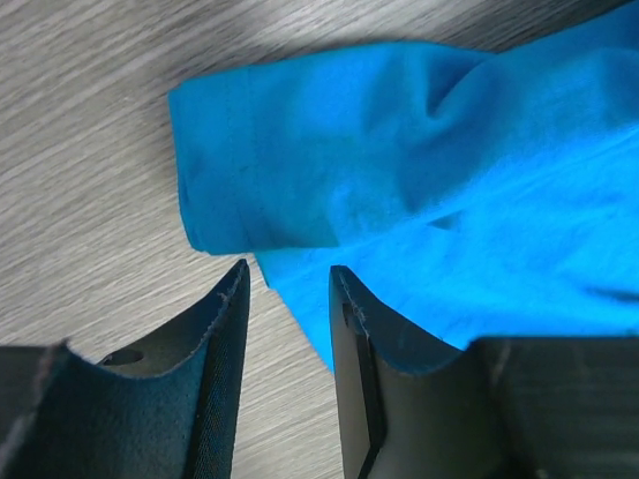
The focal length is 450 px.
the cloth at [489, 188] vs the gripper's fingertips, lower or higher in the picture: higher
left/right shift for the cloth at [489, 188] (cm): right by 5.1
